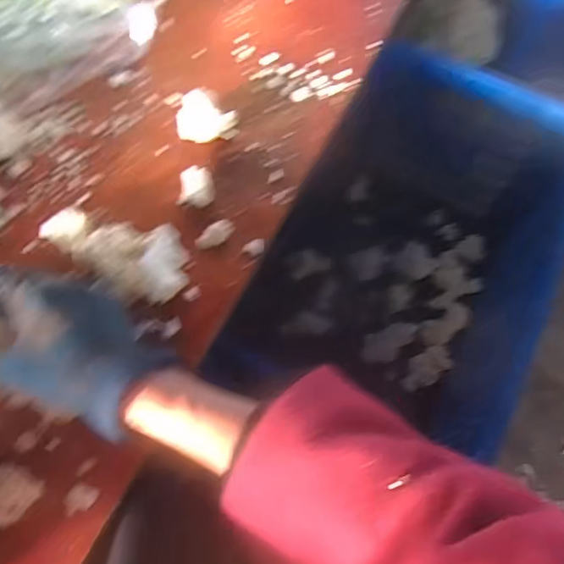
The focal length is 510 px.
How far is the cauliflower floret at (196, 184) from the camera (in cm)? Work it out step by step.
Endpoints: (197, 165), (197, 208)
Real size: about 4.0 cm
Size in the image = 208 - 165 = 43 px
Distance from the camera = focal length * real size / size in the image = 510 * 4.0 / 43 = 47.4 cm
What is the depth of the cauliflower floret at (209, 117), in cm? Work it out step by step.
Endpoints: (175, 116), (238, 116)
Real size: about 6.1 cm
Size in the image = 238 - 175 = 63 px
Distance from the camera = focal length * real size / size in the image = 510 * 6.1 / 63 = 49.4 cm
